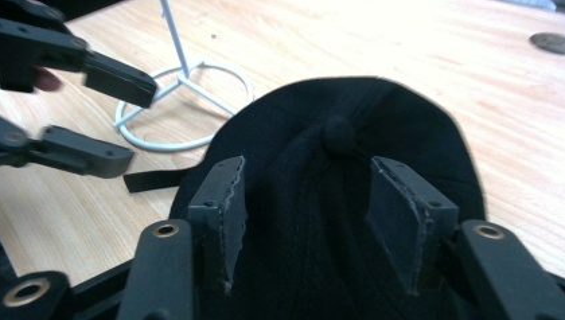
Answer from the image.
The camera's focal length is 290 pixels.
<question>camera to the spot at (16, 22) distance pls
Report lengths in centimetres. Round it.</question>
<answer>Looks like 15 cm.</answer>
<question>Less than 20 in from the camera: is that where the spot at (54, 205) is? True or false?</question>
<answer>true</answer>
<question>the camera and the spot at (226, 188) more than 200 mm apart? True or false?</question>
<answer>false</answer>
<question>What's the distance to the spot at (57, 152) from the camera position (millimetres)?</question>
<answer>The camera is 136 mm from the spot at (57, 152).</answer>
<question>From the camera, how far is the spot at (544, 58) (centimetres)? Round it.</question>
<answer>32 cm, roughly.</answer>
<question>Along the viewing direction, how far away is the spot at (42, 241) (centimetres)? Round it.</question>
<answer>About 20 cm.</answer>
